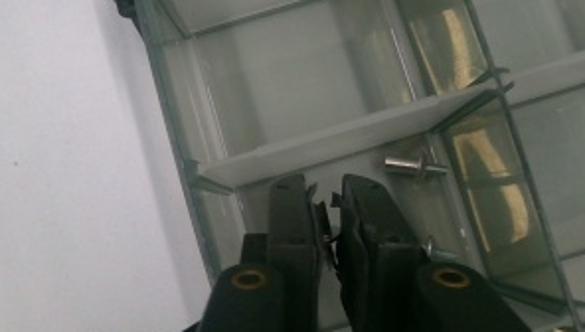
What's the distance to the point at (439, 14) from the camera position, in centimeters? 10.4
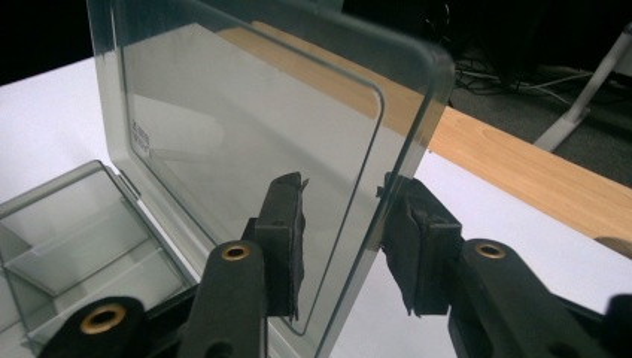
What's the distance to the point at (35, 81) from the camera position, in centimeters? 36.8
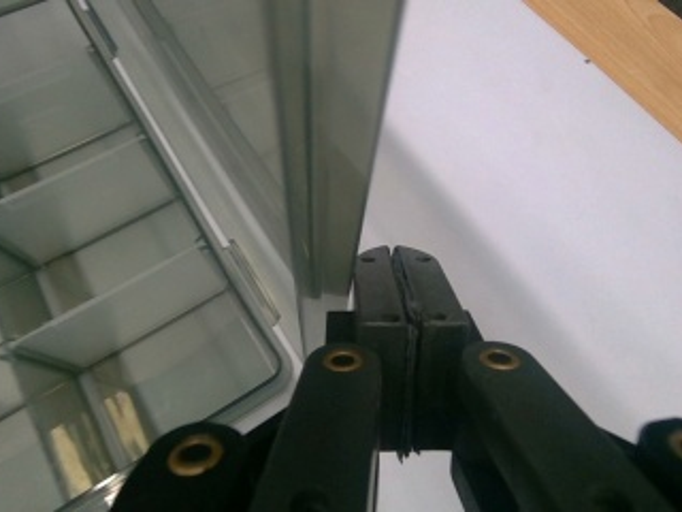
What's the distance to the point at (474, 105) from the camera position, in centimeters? 22.5
